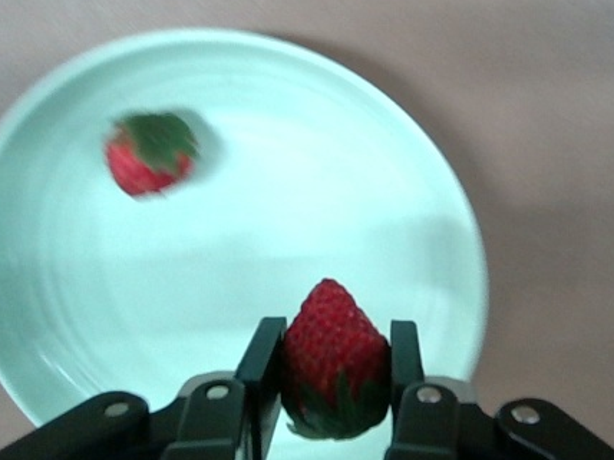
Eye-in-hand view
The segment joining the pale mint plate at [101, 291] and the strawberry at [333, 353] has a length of 15 cm.
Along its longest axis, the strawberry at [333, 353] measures 4 cm.
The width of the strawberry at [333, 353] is 3 cm.
